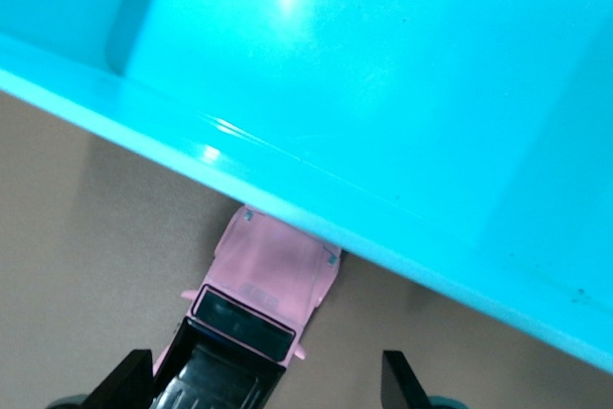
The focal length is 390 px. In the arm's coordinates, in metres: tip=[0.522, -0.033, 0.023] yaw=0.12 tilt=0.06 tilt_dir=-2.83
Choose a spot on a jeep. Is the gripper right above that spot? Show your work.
Jeep: pixel (265, 284)
Going straight down, the gripper lands at: (270, 358)
Error right in the image: about 0.002 m
Error up in the image: about 0.039 m
Image right, in the arm's axes = (cos(yaw), sin(yaw)) = (cos(0.12), sin(0.12)) = (0.993, 0.120)
Image up, in the arm's axes = (-sin(yaw), cos(yaw)) = (-0.120, 0.993)
Move = error right * image right + error up * image up = 0.002 * (0.993, 0.120) + 0.039 * (-0.120, 0.993) = (-0.003, 0.039) m
Goal = tip + move = (0.522, -0.033) + (-0.003, 0.039) = (0.519, 0.006) m
Length of the move = sqrt((-0.003)^2 + 0.039^2) = 0.039 m
Lined up (within 0.02 m)? 0.039 >= 0.02, so no
